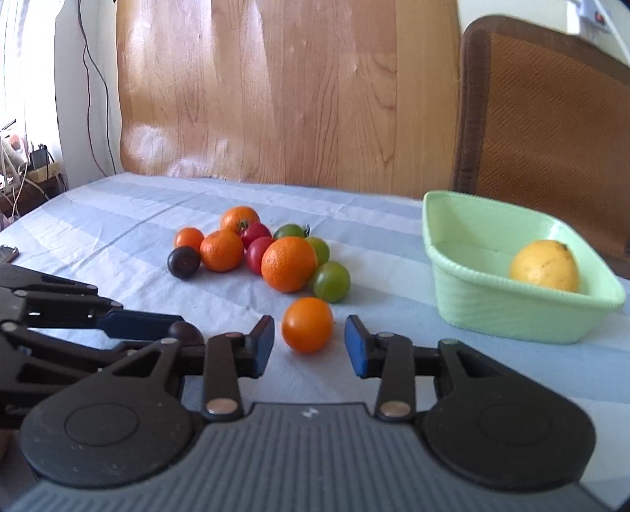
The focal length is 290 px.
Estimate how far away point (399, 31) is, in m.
0.311
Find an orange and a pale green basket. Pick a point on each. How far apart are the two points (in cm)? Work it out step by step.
Orange: at (289, 262), depth ~ 20.2 cm
Pale green basket: at (473, 237), depth ~ 28.0 cm
Difference across the image ~ 19.1 cm
Depth difference = 28.0 - 20.2 = 7.8 cm
Distance = sqrt(difference across the image**2 + depth difference**2) = sqrt(19.1**2 + 7.8**2) = 20.6 cm
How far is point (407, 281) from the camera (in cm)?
23.2
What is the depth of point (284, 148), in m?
0.472
